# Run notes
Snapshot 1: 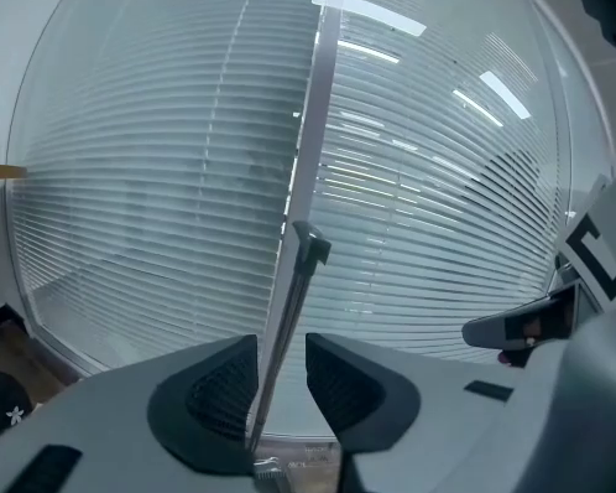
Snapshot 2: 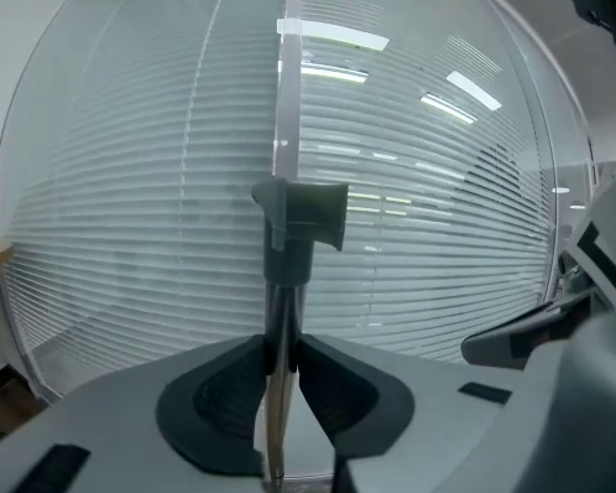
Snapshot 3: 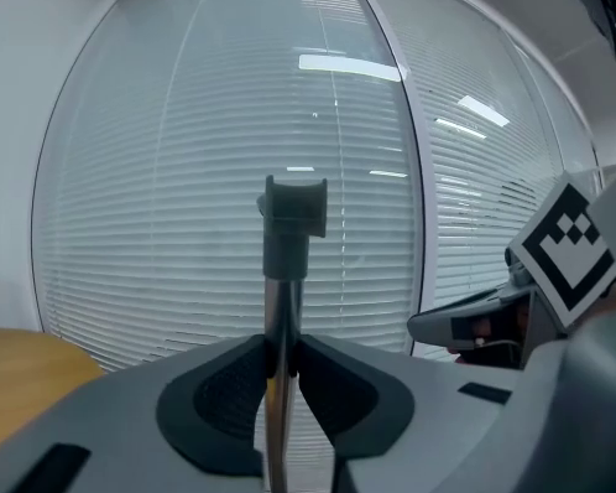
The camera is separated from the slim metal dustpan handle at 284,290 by 8.9 cm.
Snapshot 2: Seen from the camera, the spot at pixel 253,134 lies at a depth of 25.3 cm.
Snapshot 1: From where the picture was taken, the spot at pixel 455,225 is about 36.3 cm away.
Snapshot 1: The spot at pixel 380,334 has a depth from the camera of 38.9 cm.
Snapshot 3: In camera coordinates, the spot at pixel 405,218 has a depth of 33.5 cm.
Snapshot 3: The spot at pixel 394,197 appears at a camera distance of 33.1 cm.
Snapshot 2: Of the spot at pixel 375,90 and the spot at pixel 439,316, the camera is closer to the spot at pixel 375,90.
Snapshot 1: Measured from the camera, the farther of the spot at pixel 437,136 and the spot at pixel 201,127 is the spot at pixel 437,136.
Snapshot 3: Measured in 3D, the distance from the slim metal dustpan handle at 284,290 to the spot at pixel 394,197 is 31.8 cm.
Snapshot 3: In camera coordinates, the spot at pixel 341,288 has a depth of 32.4 cm.
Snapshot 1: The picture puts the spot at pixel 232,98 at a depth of 25.9 cm.
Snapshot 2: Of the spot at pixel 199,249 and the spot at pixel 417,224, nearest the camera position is the spot at pixel 199,249.
